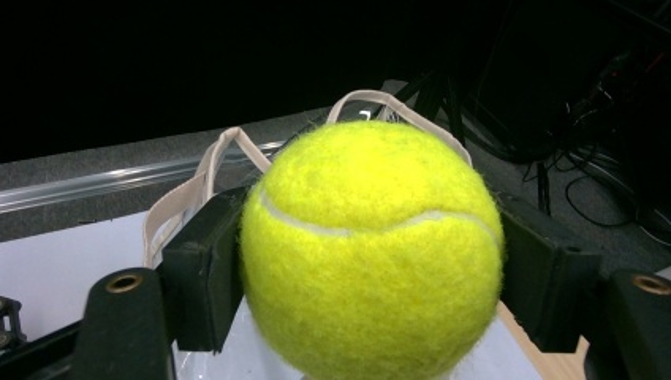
### Between the surface at (227, 76) and the surface at (613, 98), how much farther out is the latter?
1.1 feet

### From where the camera sits, does the surface at (472, 97) lie nearer than the surface at (345, 235)? Yes or no?
No

### Find the distance between the surface at (423, 298) and the camera.
0.2 feet

### How far is the surface at (412, 83) from where the picture was taken?
4.7 feet

### Depth to the surface at (606, 162), please.
5.3 feet

### For the log: distance between the surface at (472, 97) and the surface at (412, 83)?
0.9 feet

